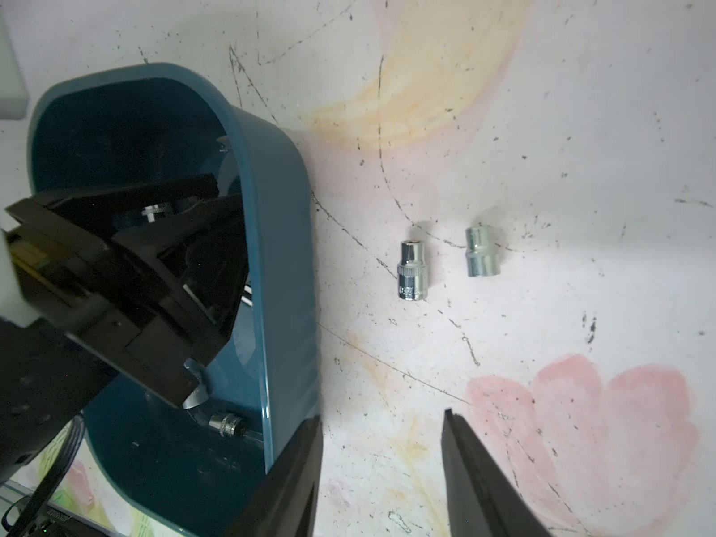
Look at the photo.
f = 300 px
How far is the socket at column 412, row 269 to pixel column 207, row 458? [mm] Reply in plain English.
distance from the socket at column 412, row 269 to pixel column 207, row 458 is roughly 224 mm
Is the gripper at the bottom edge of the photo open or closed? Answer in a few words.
It is open
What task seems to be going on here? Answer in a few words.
Sorting sockets into a bin
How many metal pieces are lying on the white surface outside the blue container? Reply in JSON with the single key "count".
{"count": 2}
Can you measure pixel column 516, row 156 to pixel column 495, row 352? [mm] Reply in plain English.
The distance from pixel column 516, row 156 to pixel column 495, row 352 is 96 mm.
